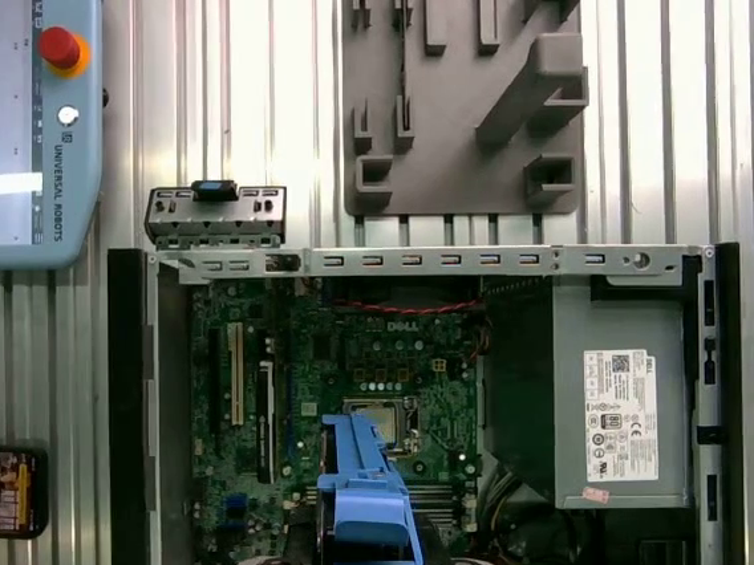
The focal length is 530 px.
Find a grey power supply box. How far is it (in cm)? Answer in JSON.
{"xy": [555, 431], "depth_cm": 30.8}
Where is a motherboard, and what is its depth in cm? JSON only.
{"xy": [286, 354], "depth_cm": 41.6}
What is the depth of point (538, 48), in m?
0.325
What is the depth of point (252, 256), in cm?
29.5
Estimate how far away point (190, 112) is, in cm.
47.0
